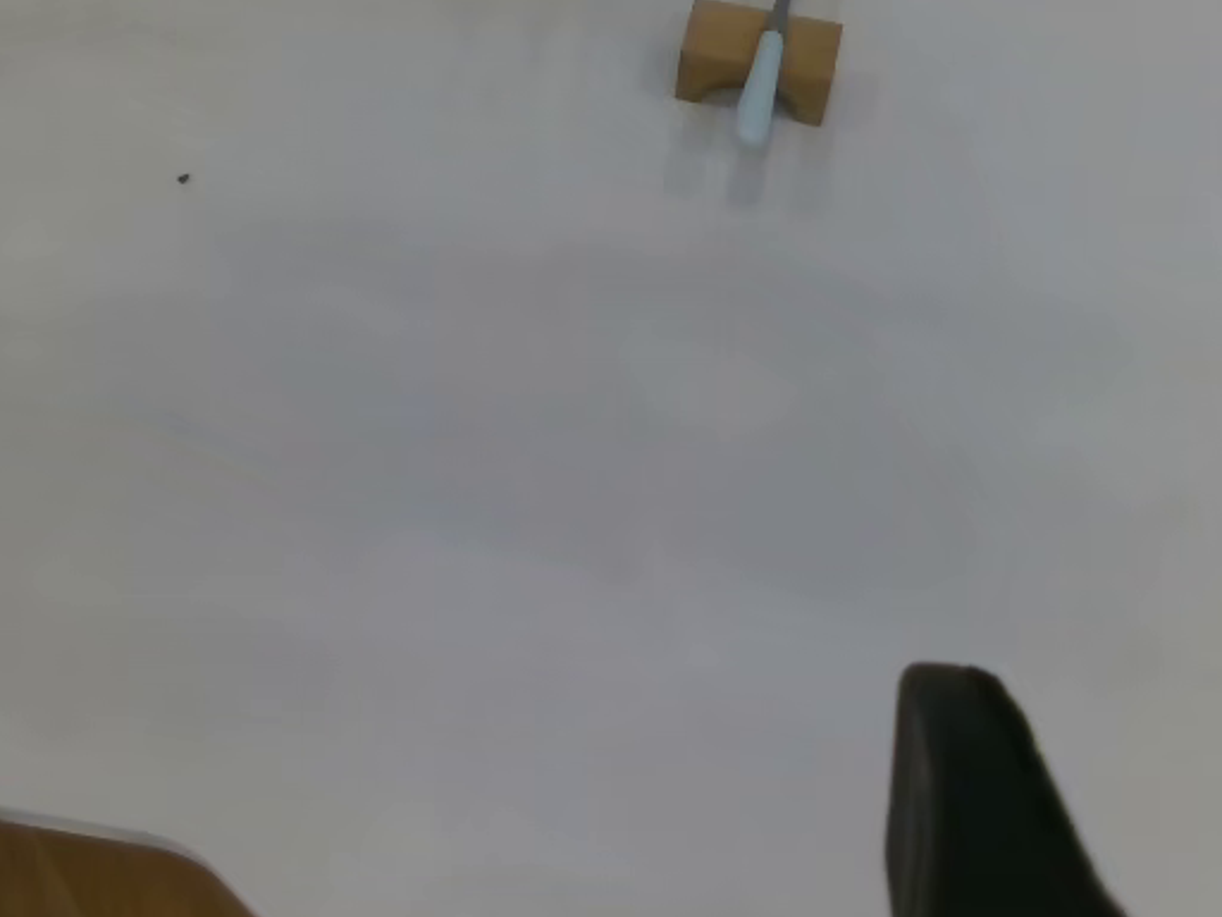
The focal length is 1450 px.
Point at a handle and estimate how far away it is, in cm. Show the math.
Position in the image: (755, 115)
Endpoints: (749, 147), (768, 31)
Size in the image = sqrt((768 - 749)**2 + (147 - 31)**2) = 118 px
Actual size ~ 4.7 cm
Distance = focal length * actual size / size in the image = 1450 * 4.7 / 118 = 57.8 cm
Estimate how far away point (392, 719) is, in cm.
46.4
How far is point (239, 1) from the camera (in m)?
0.60
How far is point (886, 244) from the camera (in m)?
0.56
